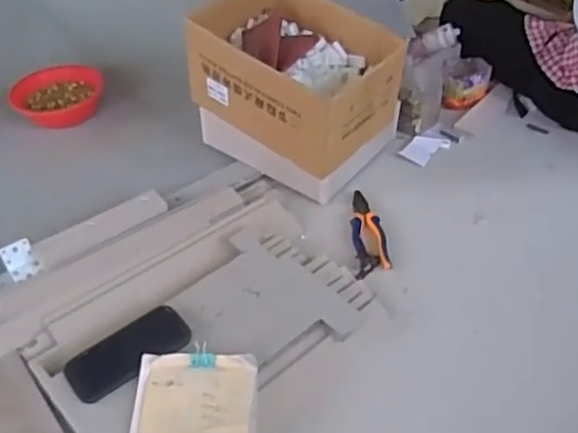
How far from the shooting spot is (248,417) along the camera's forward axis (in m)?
0.844

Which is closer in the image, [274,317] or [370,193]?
[274,317]

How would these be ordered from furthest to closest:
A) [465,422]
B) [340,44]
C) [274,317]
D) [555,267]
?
1. [340,44]
2. [555,267]
3. [274,317]
4. [465,422]

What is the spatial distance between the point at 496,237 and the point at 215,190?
1.702ft

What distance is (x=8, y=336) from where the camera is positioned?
3.207ft

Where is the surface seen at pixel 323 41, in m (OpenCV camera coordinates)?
(0.064, -0.325, 1.187)

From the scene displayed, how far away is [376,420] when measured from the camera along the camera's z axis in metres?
0.837

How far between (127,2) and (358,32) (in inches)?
45.31

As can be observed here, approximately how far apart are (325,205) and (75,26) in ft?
4.080

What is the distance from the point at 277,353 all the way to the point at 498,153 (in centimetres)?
65.9

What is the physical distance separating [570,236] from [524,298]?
0.176 metres

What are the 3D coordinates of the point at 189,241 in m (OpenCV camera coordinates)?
(-0.167, 0.043, 1.087)

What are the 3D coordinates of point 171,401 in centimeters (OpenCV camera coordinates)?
(-15.6, 24.6, 85.7)

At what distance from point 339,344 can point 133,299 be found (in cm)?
32.3

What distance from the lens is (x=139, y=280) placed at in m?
1.025

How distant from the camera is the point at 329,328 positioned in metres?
0.942

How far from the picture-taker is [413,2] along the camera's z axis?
173.1cm

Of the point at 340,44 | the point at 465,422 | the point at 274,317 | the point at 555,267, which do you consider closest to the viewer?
the point at 465,422

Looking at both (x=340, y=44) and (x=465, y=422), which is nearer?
(x=465, y=422)

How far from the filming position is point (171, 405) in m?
0.855

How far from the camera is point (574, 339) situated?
95.0 cm

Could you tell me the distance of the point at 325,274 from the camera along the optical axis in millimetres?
1032

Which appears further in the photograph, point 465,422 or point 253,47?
point 253,47
